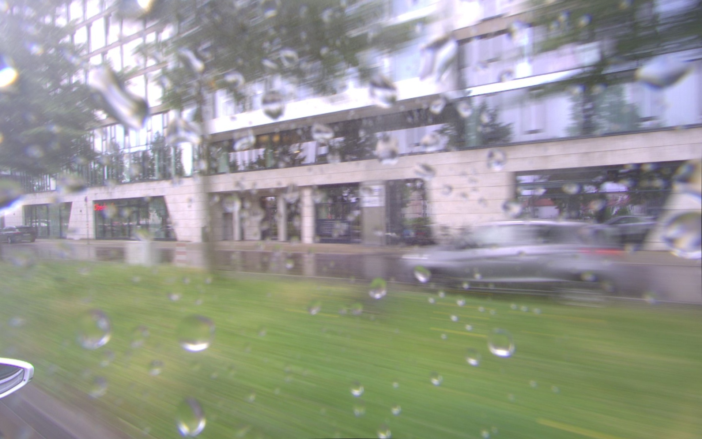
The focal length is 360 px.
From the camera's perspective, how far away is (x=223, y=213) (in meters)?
27.5

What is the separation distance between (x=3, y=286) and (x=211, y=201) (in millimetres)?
4745

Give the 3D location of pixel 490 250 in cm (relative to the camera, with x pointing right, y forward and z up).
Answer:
(250, 647, -43)

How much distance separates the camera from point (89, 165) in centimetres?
1357

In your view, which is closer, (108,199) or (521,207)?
(521,207)

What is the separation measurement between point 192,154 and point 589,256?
27.2 m

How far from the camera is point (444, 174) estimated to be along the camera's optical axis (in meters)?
17.9

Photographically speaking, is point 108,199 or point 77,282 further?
point 108,199

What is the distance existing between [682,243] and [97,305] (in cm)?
1851

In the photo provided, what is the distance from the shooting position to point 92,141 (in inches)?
526

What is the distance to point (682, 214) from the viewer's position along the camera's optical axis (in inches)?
539

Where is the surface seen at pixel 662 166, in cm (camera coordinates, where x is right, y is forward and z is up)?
(1219, 1406, 224)

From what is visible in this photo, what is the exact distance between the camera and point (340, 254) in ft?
51.5

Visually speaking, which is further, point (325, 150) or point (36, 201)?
point (36, 201)

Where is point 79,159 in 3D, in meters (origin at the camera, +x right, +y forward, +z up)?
(-9.84, 12.96, 2.32)

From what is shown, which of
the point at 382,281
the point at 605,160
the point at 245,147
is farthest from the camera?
the point at 245,147

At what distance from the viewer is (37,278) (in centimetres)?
816

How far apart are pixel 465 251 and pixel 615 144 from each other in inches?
485

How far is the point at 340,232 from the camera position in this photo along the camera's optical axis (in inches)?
840

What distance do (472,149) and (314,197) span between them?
31.8ft

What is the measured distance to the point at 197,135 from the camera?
7083 mm

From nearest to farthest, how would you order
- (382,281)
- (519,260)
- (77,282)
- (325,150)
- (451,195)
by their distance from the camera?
(382,281) → (519,260) → (77,282) → (451,195) → (325,150)

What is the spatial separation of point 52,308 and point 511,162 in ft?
54.9
